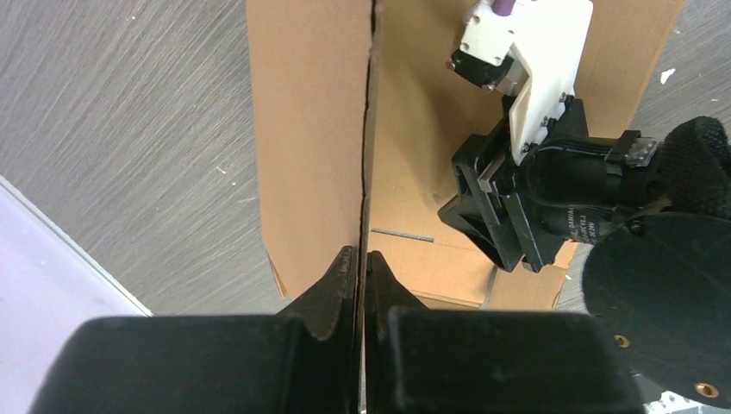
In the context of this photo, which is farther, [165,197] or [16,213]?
[16,213]

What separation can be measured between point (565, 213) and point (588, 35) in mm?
145

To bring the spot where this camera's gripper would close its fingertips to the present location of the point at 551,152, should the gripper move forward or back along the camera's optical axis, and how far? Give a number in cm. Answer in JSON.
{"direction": "forward", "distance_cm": 4.1}

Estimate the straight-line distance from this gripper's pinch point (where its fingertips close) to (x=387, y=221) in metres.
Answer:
0.20

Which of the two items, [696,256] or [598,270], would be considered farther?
[598,270]

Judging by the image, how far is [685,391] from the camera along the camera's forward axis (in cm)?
10.5

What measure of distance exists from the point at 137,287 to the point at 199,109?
0.27 meters

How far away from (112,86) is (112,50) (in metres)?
0.03

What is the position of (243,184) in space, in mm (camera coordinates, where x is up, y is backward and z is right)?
(25, -367, -120)

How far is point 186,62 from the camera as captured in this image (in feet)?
1.05

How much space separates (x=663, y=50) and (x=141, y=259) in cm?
53.6

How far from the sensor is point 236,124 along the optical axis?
0.34m

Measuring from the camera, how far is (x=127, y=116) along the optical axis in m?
0.36

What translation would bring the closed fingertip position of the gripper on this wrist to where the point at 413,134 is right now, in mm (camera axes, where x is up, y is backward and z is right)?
(80, -161, 43)

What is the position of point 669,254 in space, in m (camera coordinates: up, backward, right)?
(-0.012, -0.097, 0.081)

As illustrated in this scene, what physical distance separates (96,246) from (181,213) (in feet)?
0.48

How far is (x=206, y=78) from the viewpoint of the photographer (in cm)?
32.4

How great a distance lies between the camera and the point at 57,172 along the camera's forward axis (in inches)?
16.08

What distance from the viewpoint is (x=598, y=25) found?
0.816 feet

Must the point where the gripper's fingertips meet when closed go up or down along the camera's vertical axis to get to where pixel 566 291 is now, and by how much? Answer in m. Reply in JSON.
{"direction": "down", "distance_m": 0.060}

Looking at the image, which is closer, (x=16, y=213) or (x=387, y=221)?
(x=387, y=221)

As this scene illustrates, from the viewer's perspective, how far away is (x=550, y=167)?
0.19 m

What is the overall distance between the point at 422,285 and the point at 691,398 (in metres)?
0.28

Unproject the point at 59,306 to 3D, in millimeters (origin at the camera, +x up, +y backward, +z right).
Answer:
(-130, -495, -410)

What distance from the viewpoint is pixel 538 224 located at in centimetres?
20.3

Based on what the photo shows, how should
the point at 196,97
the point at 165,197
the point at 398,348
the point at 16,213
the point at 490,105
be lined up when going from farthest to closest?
the point at 16,213, the point at 165,197, the point at 196,97, the point at 490,105, the point at 398,348

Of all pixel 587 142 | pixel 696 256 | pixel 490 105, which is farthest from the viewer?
pixel 490 105
